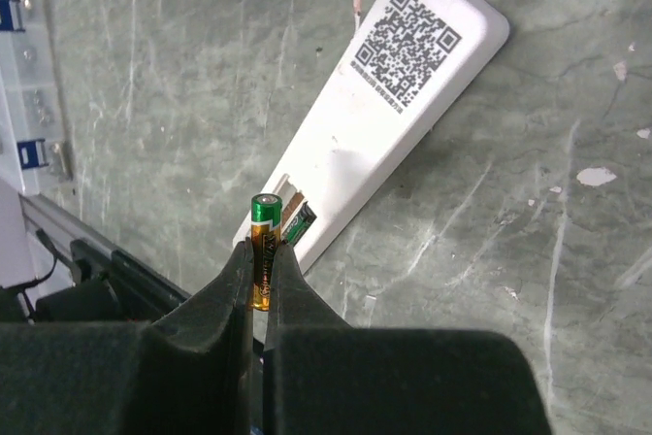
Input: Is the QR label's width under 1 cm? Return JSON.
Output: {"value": false}
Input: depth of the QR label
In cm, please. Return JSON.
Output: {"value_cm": 12}
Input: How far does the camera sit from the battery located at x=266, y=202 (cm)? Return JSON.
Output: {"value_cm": 14}
